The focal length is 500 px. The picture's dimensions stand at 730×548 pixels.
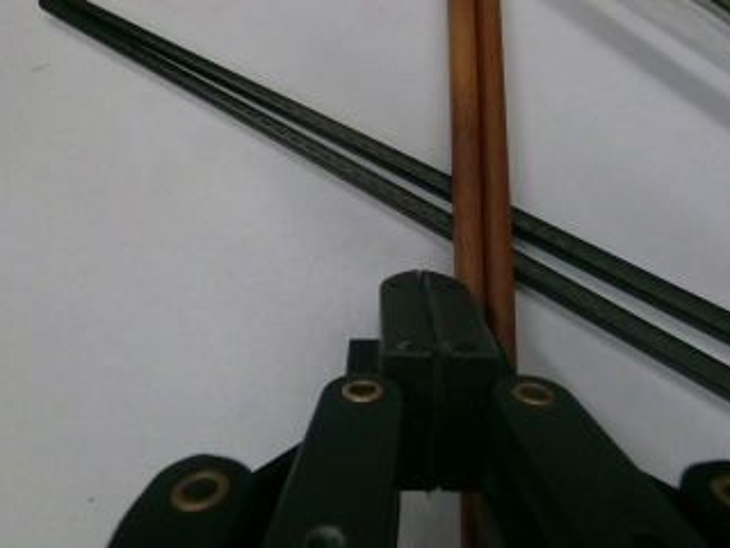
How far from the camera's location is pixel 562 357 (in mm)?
110

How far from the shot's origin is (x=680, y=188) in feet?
0.40

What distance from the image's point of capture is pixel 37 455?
0.11 metres

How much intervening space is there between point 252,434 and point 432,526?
0.04 m

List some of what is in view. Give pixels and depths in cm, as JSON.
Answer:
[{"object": "black chopsticks", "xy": [263, 126], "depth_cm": 13.2}, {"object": "brown chopsticks", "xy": [477, 138], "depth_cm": 12.1}]

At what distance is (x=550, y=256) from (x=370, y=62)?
0.240ft

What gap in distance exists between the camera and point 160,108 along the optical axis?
138mm

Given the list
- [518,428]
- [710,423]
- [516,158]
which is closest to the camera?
[518,428]

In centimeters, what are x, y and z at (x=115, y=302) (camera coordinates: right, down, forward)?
(-6.0, 0.7, 12.0)

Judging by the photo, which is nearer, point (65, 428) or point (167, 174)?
point (65, 428)

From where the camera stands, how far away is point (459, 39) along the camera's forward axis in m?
0.13

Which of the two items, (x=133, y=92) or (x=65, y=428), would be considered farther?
(x=133, y=92)

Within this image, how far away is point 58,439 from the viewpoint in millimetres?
110

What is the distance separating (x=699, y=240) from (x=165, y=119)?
14.1cm

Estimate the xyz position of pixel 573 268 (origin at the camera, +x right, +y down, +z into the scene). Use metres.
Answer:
(0.049, -0.001, 0.117)

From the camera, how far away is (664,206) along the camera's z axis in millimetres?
120

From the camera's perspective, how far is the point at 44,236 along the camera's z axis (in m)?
0.13
